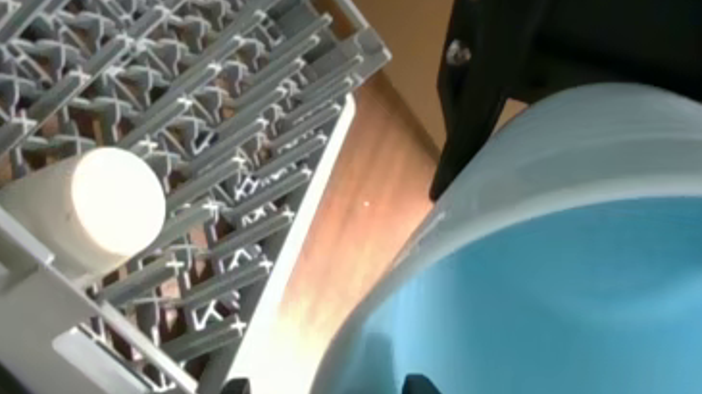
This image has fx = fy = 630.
For the spot at pixel (508, 12) and the spot at pixel (162, 131), whose distance to the camera is larger?
A) the spot at pixel (508, 12)
B) the spot at pixel (162, 131)
Answer:
B
depth of the spot at pixel (118, 97)
A) 77.2cm
B) 47.4cm
Answer:
B
From where this photo was taken, how far away is the spot at pixel (231, 172)?
A) 44.3cm
B) 22.9cm
Answer:
A
